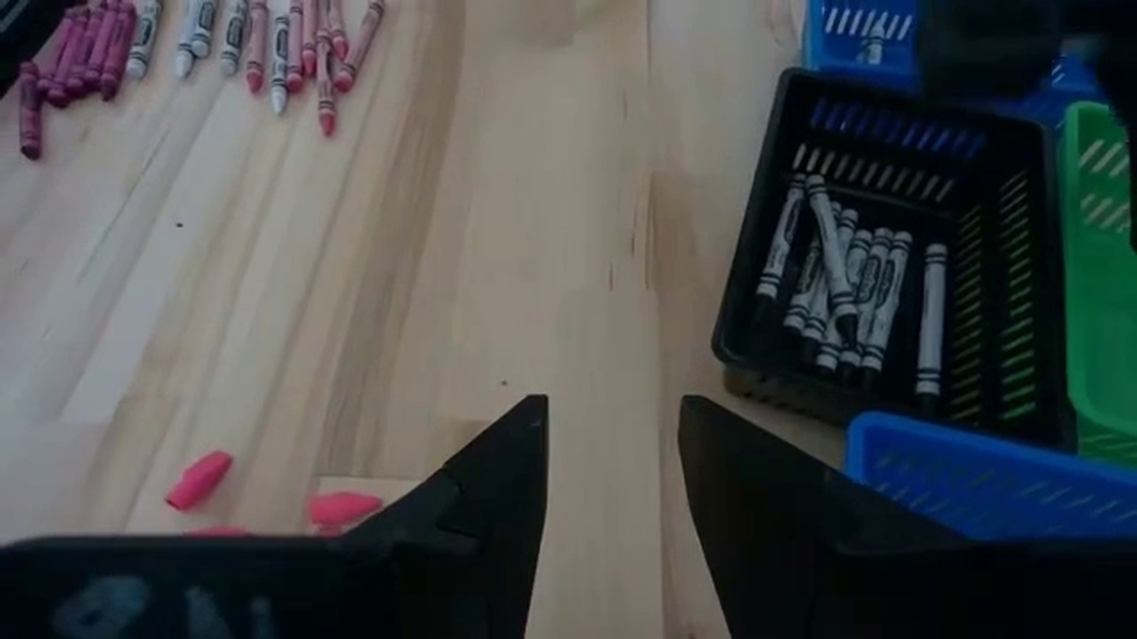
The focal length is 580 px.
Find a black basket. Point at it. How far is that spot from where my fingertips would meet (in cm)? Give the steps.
Where the fingertips would meet: at (625, 425), depth ~ 11.0 cm
Black basket: at (755, 302), depth ~ 25.4 cm
Forward = object depth - fingertip depth = 25.4 - 11.0 = 14.4 cm
Right of the fingertips ~ 7.1 cm
Down from the fingertips ~ -2.9 cm
Distance = sqrt(forward**2 + right**2 + down**2) = sqrt(14.4**2 + 7.1**2 + (-2.9)**2) = 16.3 cm
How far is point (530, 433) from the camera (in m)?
0.086
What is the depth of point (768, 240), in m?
0.270
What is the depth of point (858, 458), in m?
0.170
